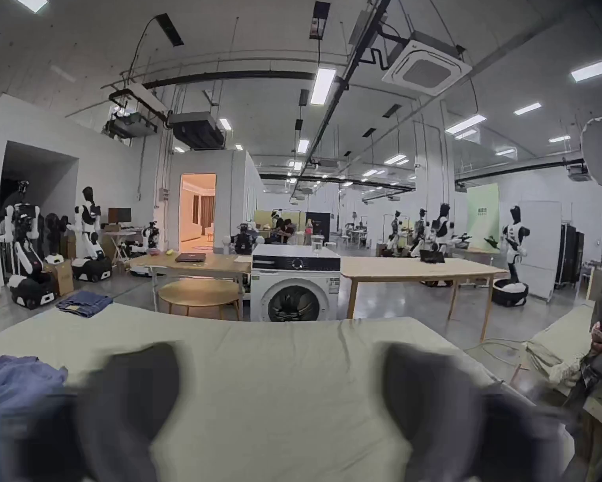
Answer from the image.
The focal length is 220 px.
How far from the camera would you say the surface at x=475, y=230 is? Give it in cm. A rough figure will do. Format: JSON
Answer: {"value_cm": 398}
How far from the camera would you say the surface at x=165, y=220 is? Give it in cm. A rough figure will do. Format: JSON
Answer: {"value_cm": 566}
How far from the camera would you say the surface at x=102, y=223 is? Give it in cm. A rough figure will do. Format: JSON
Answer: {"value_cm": 373}
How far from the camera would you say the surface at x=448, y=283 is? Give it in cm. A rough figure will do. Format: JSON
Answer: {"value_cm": 373}
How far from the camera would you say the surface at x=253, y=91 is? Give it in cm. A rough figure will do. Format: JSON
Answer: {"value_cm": 574}
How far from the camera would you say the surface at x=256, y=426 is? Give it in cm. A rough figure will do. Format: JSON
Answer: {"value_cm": 41}
